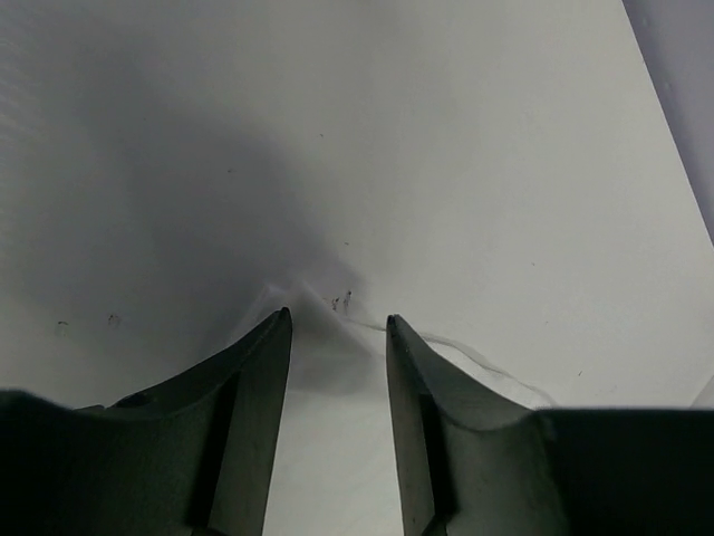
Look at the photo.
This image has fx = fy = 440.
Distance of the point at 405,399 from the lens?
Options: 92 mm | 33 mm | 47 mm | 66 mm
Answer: 92 mm
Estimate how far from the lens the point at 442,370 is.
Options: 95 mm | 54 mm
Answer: 95 mm
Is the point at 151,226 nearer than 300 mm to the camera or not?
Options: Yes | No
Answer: Yes
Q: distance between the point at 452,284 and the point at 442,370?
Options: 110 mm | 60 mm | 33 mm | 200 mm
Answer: 110 mm
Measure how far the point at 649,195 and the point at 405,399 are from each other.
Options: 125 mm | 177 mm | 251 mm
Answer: 251 mm
